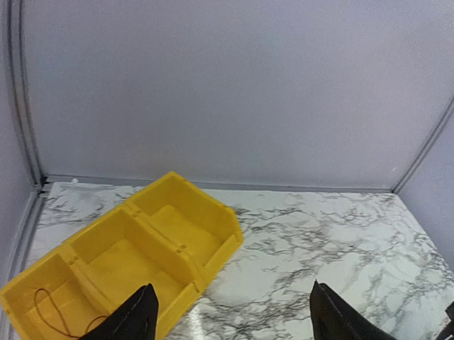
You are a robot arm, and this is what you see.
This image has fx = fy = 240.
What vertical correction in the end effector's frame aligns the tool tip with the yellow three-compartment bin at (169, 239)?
5.1in down.
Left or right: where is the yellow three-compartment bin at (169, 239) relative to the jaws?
Left.
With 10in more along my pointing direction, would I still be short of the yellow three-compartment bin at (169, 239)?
Nope.
